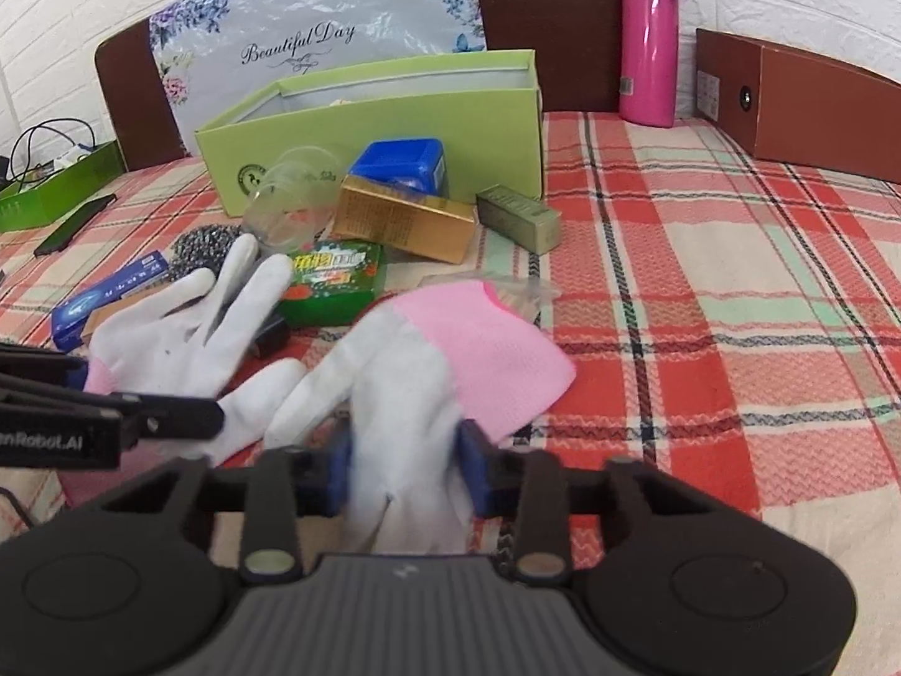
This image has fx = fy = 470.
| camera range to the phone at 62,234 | 487mm |
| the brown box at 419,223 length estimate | 81mm |
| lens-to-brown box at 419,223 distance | 267mm |
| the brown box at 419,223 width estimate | 34mm |
